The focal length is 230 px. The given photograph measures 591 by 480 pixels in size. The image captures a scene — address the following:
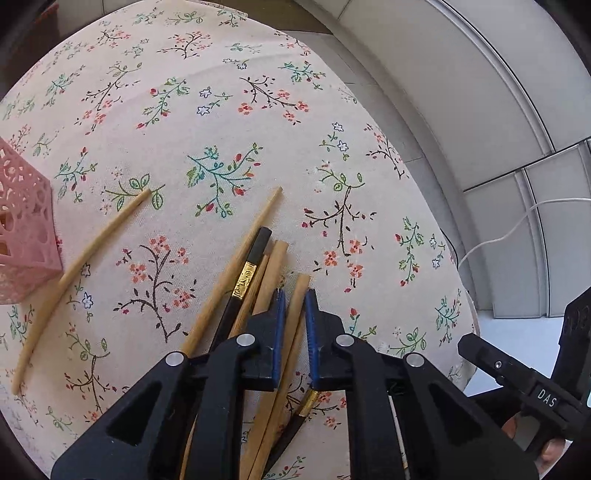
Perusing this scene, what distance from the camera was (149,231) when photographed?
0.354ft

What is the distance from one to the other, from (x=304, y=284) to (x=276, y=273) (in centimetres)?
1.8

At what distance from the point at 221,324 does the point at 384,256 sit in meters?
0.117

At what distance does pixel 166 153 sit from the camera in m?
0.117

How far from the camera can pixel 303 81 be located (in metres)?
0.161

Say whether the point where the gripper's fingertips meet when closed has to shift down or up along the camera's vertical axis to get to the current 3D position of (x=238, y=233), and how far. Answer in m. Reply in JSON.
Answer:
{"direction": "up", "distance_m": 0.039}

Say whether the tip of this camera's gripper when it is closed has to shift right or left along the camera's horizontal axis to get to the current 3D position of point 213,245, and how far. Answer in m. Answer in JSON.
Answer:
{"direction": "left", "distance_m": 0.044}

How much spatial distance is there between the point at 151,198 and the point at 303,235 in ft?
0.309

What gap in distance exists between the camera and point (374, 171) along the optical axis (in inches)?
6.48

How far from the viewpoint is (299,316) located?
125 millimetres

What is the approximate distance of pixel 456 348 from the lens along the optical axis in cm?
16.9

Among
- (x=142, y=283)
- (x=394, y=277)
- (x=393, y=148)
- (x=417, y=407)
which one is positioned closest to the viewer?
(x=417, y=407)

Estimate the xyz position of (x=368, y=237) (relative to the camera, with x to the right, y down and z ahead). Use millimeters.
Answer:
(51, -2, 152)

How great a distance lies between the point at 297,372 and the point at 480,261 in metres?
0.692

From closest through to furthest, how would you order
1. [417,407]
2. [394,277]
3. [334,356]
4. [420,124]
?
[417,407], [334,356], [394,277], [420,124]

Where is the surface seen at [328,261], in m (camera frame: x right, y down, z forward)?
(0.021, 0.012, 0.139)

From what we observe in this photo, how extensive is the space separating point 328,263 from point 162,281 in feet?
0.321

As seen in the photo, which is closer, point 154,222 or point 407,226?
point 154,222

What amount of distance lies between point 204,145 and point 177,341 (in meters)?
0.117

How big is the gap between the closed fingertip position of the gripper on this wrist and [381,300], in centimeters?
6.3

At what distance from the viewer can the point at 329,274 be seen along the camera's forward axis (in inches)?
5.43

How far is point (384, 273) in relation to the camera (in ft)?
0.497

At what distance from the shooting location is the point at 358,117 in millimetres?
171

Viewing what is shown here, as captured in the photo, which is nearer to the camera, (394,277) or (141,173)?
(141,173)

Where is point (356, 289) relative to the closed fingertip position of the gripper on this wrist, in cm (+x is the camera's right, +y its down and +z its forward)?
(4.0, -0.4, 1.2)

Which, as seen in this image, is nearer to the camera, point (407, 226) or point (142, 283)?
point (142, 283)

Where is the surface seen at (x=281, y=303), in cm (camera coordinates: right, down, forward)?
(-0.7, 3.0, 10.7)
